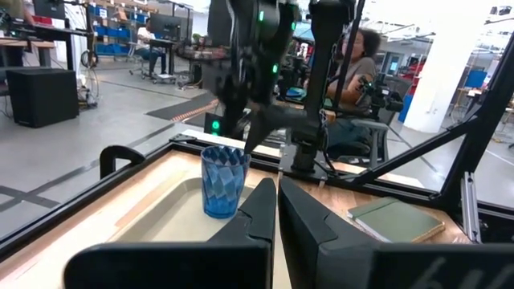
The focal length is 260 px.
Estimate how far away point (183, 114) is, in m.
3.797
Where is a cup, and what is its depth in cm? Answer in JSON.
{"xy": [218, 188], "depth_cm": 43.0}
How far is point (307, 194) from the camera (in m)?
0.088
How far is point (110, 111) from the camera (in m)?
3.492
